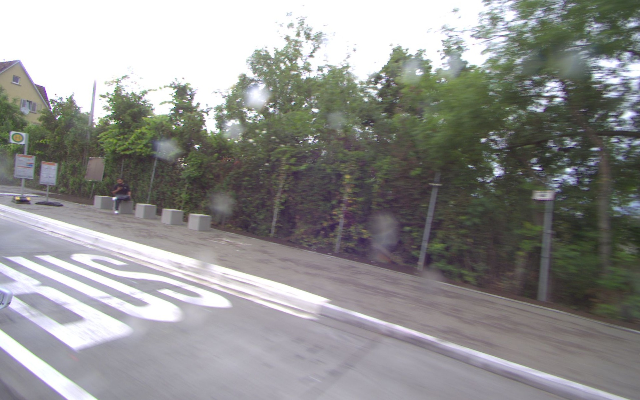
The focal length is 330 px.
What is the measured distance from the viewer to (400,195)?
30.2ft

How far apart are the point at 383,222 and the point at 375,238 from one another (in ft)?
1.62

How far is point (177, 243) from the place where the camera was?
842 cm

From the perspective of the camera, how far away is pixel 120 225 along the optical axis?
33.6ft

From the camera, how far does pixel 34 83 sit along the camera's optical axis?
42094 mm

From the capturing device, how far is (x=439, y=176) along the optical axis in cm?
844

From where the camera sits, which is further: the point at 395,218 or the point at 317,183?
the point at 317,183

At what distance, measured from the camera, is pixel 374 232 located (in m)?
9.11

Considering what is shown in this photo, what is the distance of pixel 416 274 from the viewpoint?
7925 millimetres

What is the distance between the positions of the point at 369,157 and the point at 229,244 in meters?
4.77

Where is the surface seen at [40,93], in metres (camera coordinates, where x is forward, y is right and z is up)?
(46.43, -39.62, 15.63)

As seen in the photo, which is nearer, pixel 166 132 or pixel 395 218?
pixel 395 218

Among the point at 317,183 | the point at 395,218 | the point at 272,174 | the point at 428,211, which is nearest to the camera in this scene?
the point at 428,211

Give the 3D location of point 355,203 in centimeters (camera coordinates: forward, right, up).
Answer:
(950, 98, 14)

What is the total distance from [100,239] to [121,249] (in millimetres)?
972

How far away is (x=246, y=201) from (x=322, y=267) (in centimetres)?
516

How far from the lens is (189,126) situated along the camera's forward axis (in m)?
12.5

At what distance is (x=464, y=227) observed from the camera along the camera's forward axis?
27.7ft

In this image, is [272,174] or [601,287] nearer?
[601,287]

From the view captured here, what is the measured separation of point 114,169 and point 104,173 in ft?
3.19

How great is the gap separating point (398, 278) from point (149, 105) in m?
15.6

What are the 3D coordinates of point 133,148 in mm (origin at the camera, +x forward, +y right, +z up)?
(15277, -8732, 2702)

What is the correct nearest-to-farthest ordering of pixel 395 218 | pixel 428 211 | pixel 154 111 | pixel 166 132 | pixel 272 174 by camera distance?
pixel 428 211, pixel 395 218, pixel 272 174, pixel 166 132, pixel 154 111
